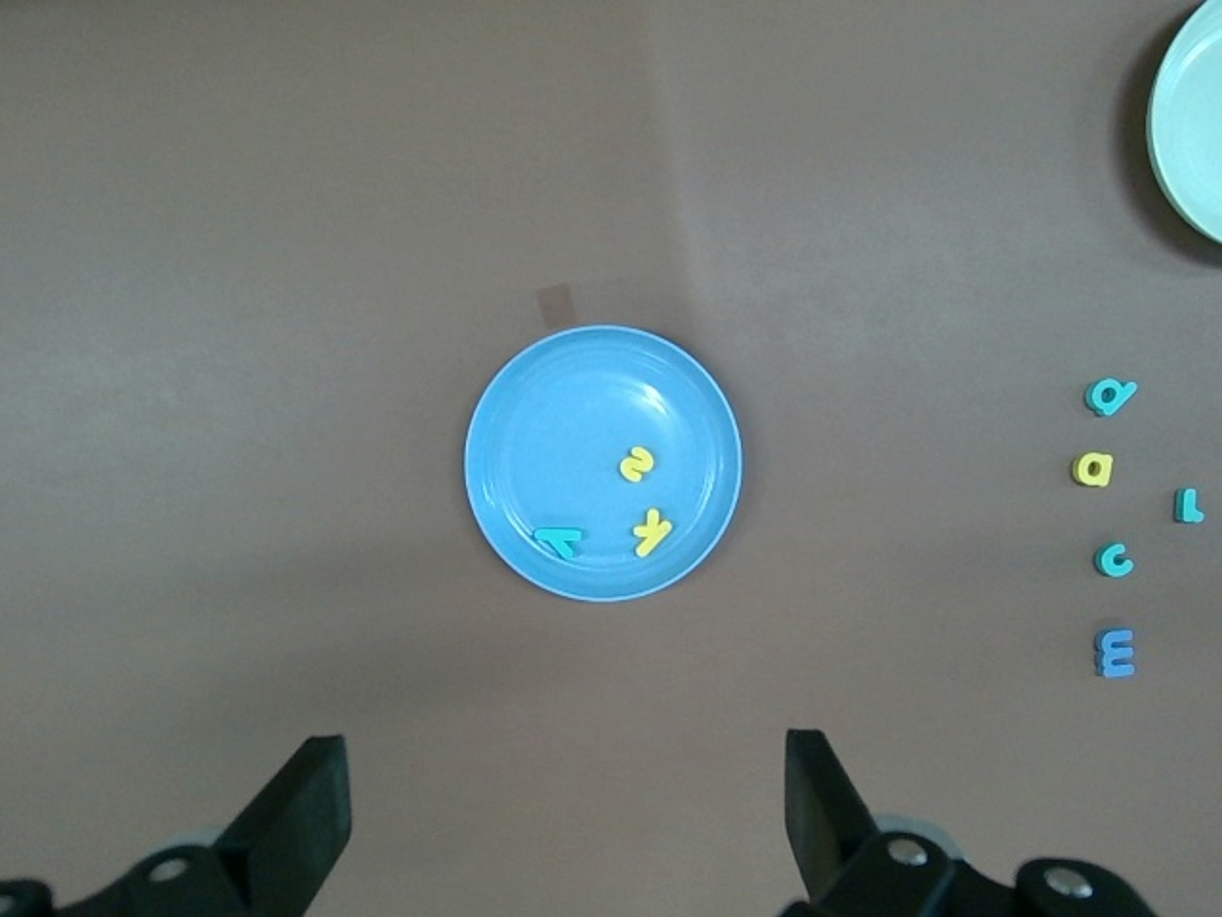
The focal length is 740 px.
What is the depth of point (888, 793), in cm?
57.7
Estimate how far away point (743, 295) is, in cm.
54.1
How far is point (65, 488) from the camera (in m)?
0.550
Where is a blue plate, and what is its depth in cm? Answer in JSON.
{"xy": [592, 392], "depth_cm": 54.0}
